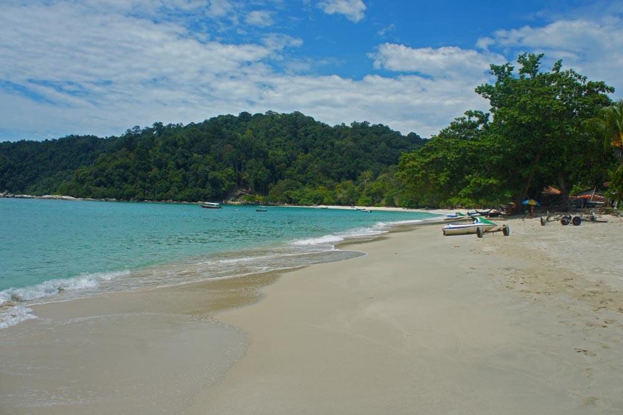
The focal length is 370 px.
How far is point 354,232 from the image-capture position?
29.1 metres

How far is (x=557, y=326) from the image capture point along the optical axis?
553 cm

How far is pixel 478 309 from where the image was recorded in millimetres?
6641

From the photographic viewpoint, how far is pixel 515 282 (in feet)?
27.9

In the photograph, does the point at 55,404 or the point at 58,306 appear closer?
the point at 55,404

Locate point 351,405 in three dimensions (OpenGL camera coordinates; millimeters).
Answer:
(394, -1948, -3660)

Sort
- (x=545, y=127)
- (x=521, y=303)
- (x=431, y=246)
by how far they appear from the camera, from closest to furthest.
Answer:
(x=521, y=303) → (x=431, y=246) → (x=545, y=127)

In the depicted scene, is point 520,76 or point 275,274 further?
point 520,76

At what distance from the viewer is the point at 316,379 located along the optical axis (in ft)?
13.9

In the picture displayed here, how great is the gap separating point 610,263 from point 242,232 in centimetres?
2281

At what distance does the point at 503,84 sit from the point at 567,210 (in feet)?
42.3

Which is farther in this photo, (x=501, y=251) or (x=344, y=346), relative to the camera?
(x=501, y=251)

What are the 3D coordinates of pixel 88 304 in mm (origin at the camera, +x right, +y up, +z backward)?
(-4700, -2051, -7879)

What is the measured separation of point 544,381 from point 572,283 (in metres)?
4.91

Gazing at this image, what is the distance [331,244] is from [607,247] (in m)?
11.7

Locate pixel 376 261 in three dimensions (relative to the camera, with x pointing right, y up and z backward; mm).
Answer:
(2309, -1922, -13242)

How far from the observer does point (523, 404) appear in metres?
3.62

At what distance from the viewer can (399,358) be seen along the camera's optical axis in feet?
15.6

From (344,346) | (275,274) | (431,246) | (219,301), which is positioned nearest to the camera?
(344,346)

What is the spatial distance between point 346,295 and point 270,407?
4907mm

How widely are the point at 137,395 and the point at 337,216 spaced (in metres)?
61.7

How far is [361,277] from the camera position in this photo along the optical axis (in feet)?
34.0

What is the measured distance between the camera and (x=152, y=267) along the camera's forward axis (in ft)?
42.4
